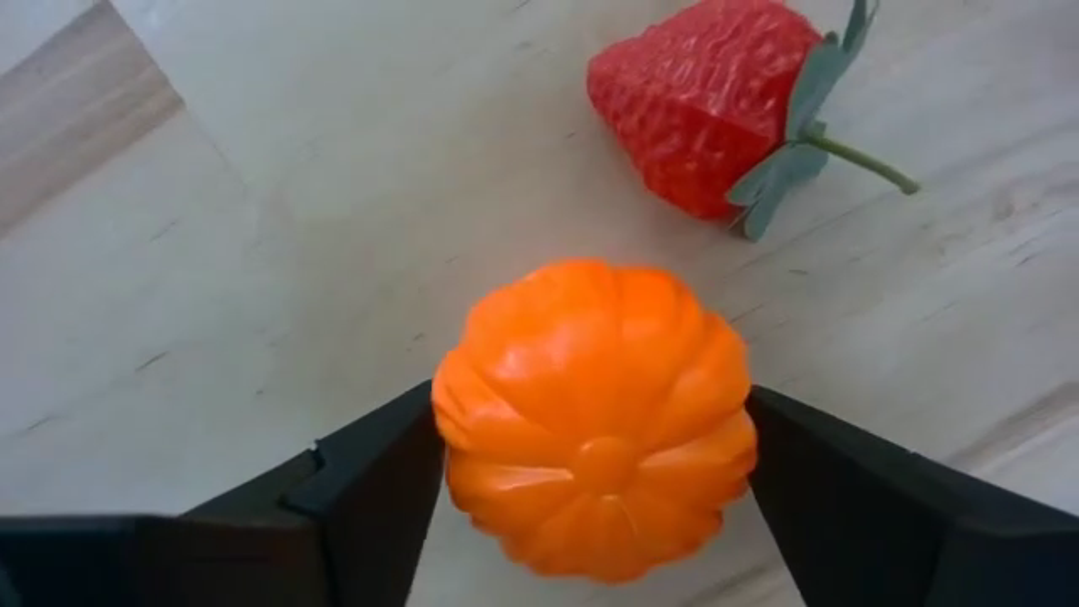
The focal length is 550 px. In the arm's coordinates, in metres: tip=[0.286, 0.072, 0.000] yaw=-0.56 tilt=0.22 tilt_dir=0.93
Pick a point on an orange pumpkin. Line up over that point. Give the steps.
Orange pumpkin: at (592, 442)
Spot straight below the gripper: (594, 403)
Error right in the image: about -0.004 m
Error up in the image: about 0.005 m (measured in the arm's xy plane; from this camera angle, the point appears below the landing spot)
Image right, in the arm's axes = (cos(yaw), sin(yaw)) = (cos(-0.56), sin(-0.56)) = (0.847, -0.531)
Image up, in the arm's axes = (-sin(yaw), cos(yaw)) = (0.531, 0.847)
Move = error right * image right + error up * image up = -0.004 * (0.847, -0.531) + 0.005 * (0.531, 0.847) = (-0.001, 0.006) m
Goal = tip + move = (0.286, 0.072) + (-0.001, 0.006) = (0.285, 0.078) m
Distance to move = sqrt((-0.001)^2 + 0.006^2) = 0.006 m
Lined up before moving (within 0.02 m)? 0.006 < 0.02, so yes
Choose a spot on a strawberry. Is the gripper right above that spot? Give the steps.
Strawberry: at (708, 103)
Spot straight below the gripper: (594, 403)
Error right in the image: about 0.013 m
Error up in the image: about 0.052 m
Image right, in the arm's axes = (cos(yaw), sin(yaw)) = (cos(-0.56), sin(-0.56)) = (0.847, -0.531)
Image up, in the arm's axes = (-sin(yaw), cos(yaw)) = (0.531, 0.847)
Move = error right * image right + error up * image up = 0.013 * (0.847, -0.531) + 0.052 * (0.531, 0.847) = (0.039, 0.037) m
Goal = tip + move = (0.286, 0.072) + (0.039, 0.037) = (0.325, 0.109) m
Distance to move = sqrt(0.039^2 + 0.037^2) = 0.054 m
Lined up (within 0.02 m)? 0.054 >= 0.02, so no
